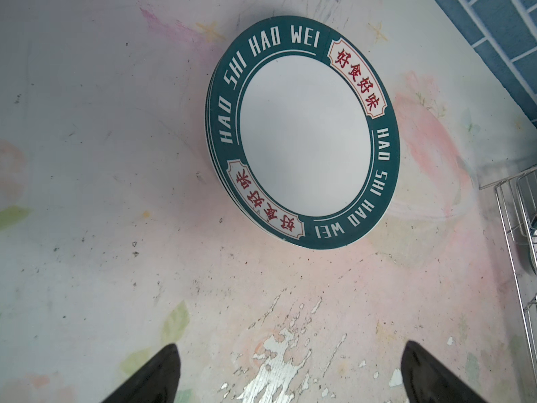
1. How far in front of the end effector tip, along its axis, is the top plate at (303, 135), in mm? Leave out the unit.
162
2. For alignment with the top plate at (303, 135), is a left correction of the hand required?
no
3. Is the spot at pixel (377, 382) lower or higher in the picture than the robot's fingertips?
lower
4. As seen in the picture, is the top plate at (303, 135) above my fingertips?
yes
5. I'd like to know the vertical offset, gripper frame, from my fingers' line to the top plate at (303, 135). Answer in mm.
up: 59
